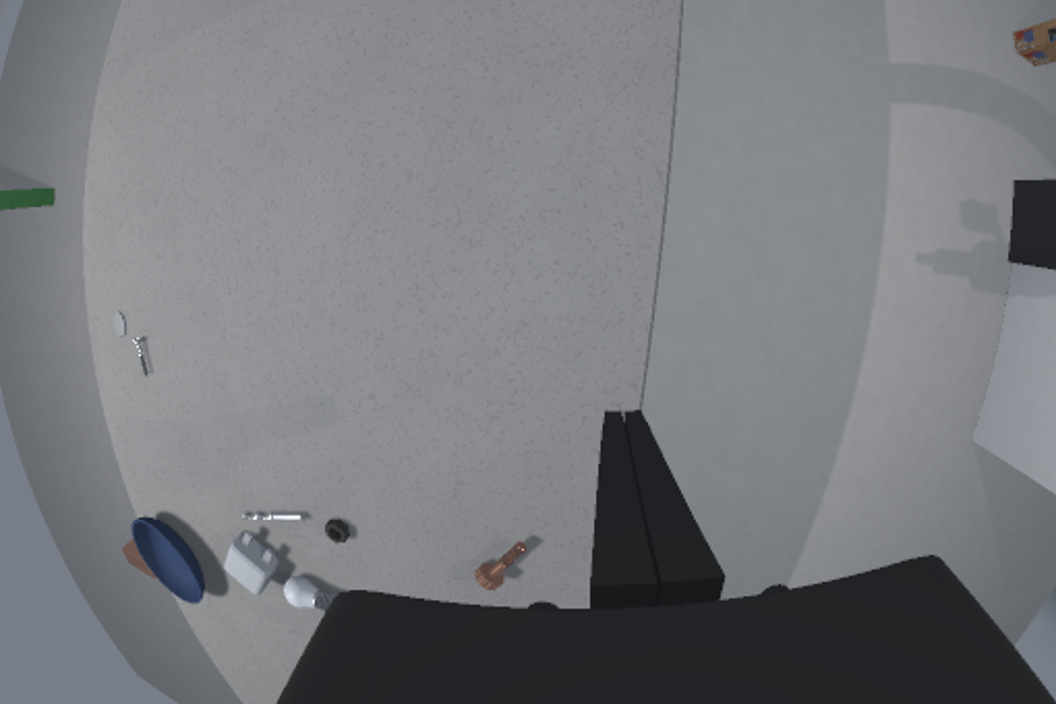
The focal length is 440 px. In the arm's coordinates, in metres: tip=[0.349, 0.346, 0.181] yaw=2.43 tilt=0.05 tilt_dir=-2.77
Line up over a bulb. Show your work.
Bulb: pixel (307, 595)
Going straight down, the gripper lands at: (603, 346)
Offset right in the picture: about -0.235 m
Offset up in the picture: about -0.195 m
Picture right, in the arm's axes = (cos(yaw), sin(yaw)) = (cos(2.43), sin(2.43)) = (-0.757, 0.653)
Picture up, in the arm's axes = (-sin(yaw), cos(yaw)) = (-0.653, -0.757)
Move = offset right * picture right + offset up * picture up = -0.235 * (-0.757, 0.653) + (-0.195) * (-0.653, -0.757) = (0.305, -0.006) m
Target = tip + move = (0.349, 0.346) + (0.305, -0.006) = (0.654, 0.340) m
Distance to move = sqrt(0.305^2 + (-0.006)^2) = 0.305 m
Lined up already (within 0.02 m)? 0.305 >= 0.02, so no
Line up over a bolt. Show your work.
Bolt: pixel (493, 572)
Going straight down, the gripper lands at: (603, 346)
Offset right in the picture: about -0.074 m
Offset up in the picture: about -0.148 m
Picture right, in the arm's axes = (cos(yaw), sin(yaw)) = (cos(2.43), sin(2.43)) = (-0.757, 0.653)
Picture up, in the arm's axes = (-sin(yaw), cos(yaw)) = (-0.653, -0.757)
Move = offset right * picture right + offset up * picture up = -0.074 * (-0.757, 0.653) + (-0.148) * (-0.653, -0.757) = (0.153, 0.064) m
Target = tip + move = (0.349, 0.346) + (0.153, 0.064) = (0.502, 0.410) m
Distance to move = sqrt(0.153^2 + 0.064^2) = 0.166 m
Lined up already (within 0.02 m)? 0.166 >= 0.02, so no
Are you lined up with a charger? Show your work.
Charger: pixel (251, 562)
Going straight down, the gripper lands at: (603, 346)
Offset right in the picture: about -0.280 m
Offset up in the picture: about -0.167 m
Picture right, in the arm's axes = (cos(yaw), sin(yaw)) = (cos(2.43), sin(2.43)) = (-0.757, 0.653)
Picture up, in the arm's axes = (-sin(yaw), cos(yaw)) = (-0.653, -0.757)
Move = offset right * picture right + offset up * picture up = -0.280 * (-0.757, 0.653) + (-0.167) * (-0.653, -0.757) = (0.321, -0.056) m
Target = tip + move = (0.349, 0.346) + (0.321, -0.056) = (0.670, 0.290) m
Distance to move = sqrt(0.321^2 + (-0.056)^2) = 0.326 m
Lined up (within 0.02 m)? 0.326 >= 0.02, so no
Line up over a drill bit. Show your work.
Drill bit: pixel (278, 516)
Going straight down, the gripper lands at: (603, 346)
Offset right in the picture: about -0.243 m
Offset up in the picture: about -0.127 m
Picture right, in the arm's axes = (cos(yaw), sin(yaw)) = (cos(2.43), sin(2.43)) = (-0.757, 0.653)
Picture up, in the arm's axes = (-sin(yaw), cos(yaw)) = (-0.653, -0.757)
Move = offset right * picture right + offset up * picture up = -0.243 * (-0.757, 0.653) + (-0.127) * (-0.653, -0.757) = (0.267, -0.063) m
Target = tip + move = (0.349, 0.346) + (0.267, -0.063) = (0.616, 0.283) m
Distance to move = sqrt(0.267^2 + (-0.063)^2) = 0.274 m
Lined up already (within 0.02 m)? 0.274 >= 0.02, so no
